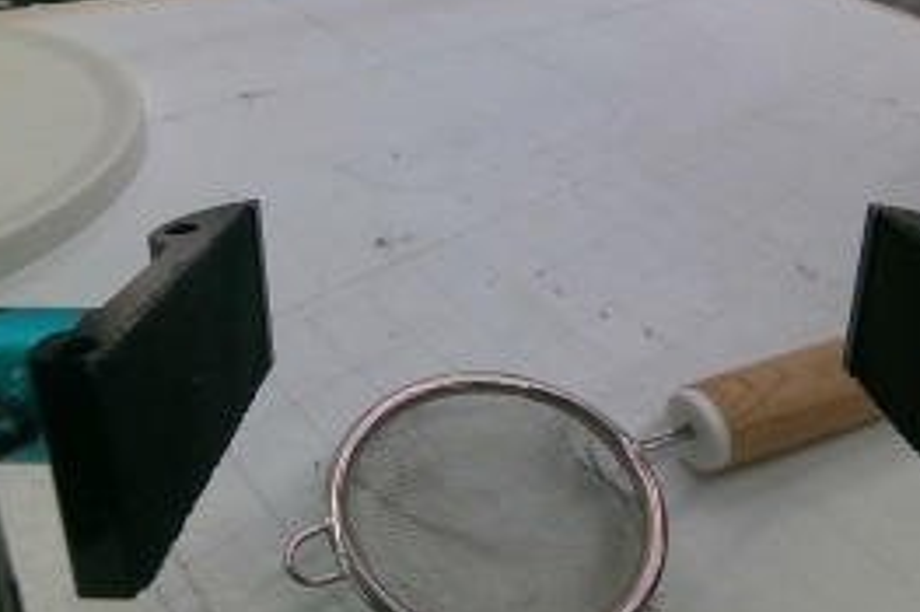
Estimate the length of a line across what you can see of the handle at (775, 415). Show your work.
Actual span ≈ 2.1 cm
Edge pixels: (758, 365), (786, 448)
Span in the image = √((786 − 758)² + (448 − 365)²) = 88 px
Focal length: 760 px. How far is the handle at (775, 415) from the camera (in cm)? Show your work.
Distance = focal length × actual span / span in the image = 760 × 2.1 / 88 = 18.1 cm
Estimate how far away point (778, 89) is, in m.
0.411
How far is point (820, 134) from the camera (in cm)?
36.7
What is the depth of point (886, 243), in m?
0.100
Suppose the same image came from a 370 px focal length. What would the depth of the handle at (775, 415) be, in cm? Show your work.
Distance = focal length × actual span / span in the image = 370 × 2.1 / 88 = 8.8 cm
